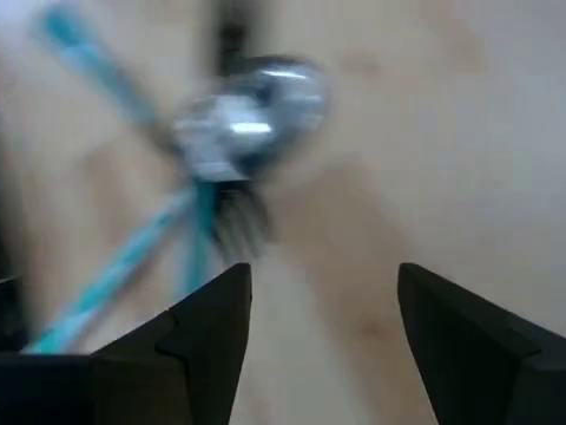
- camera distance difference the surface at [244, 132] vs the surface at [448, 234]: 3.0 centimeters
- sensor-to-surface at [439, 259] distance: 11.8 centimeters
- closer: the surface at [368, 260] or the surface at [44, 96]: the surface at [368, 260]
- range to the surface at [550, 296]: 10.4 centimeters
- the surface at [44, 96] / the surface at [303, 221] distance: 16.8 centimeters
